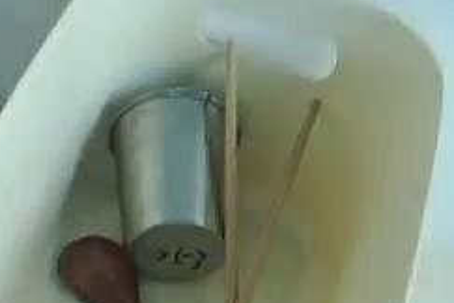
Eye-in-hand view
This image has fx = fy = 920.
- Is the cup's width under 5 in?
= Yes.
- Could you tell me how long the cup is in the real world? Give it in inches. No need to be exact. Just the number.
= 4
